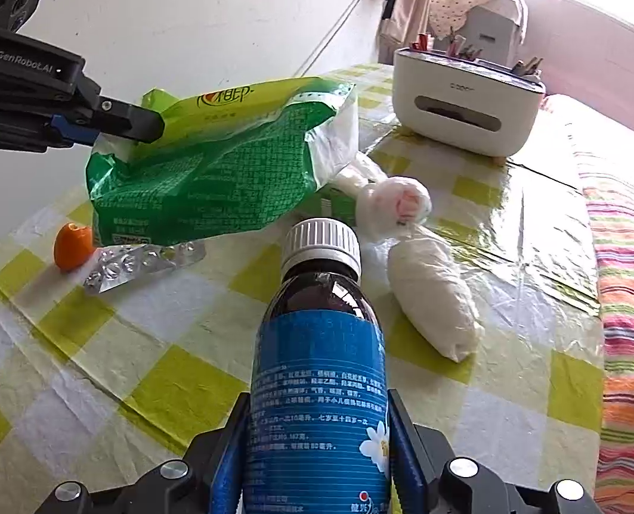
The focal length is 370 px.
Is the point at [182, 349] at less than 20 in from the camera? Yes
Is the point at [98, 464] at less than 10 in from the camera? Yes
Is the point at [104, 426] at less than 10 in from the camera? Yes
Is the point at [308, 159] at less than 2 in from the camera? No
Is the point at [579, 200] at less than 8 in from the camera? No
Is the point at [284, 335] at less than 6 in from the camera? Yes
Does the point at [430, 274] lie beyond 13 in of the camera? No
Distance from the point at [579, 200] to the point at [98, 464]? 22.1 in
